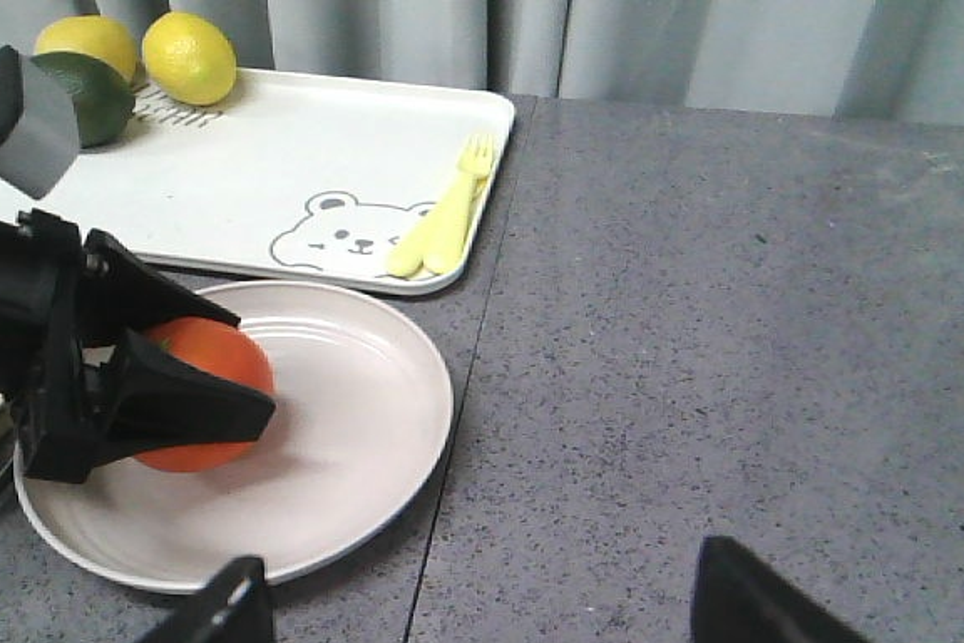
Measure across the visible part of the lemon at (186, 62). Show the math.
True size ≈ 6.1 cm
Opposite edges: (161, 87), (218, 31)
Size in the image = √((218 - 161)² + (87 - 31)²) = 80 px
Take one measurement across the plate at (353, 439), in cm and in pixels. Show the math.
True size ≈ 19.1 cm
Opposite edges: (103, 575), (399, 313)
Size in the image = √((399 - 103)² + (575 - 313)²) = 395 px
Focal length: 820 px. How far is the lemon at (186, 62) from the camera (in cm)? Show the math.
Depth = focal length · true size / size in the image = 820 · 6.1 / 80 = 62.5 cm
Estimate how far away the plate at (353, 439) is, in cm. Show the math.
Depth = focal length · true size / size in the image = 820 · 19.1 / 395 = 39.7 cm
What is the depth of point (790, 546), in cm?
36.5
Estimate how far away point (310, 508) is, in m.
0.374
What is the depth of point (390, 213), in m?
0.557
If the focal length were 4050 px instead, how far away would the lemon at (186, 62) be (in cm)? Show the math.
Depth = focal length · true size / size in the image = 4050 · 6.1 / 80 = 308.8 cm
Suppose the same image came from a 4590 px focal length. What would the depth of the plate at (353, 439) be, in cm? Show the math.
Depth = focal length · true size / size in the image = 4590 · 19.1 / 395 = 221.9 cm
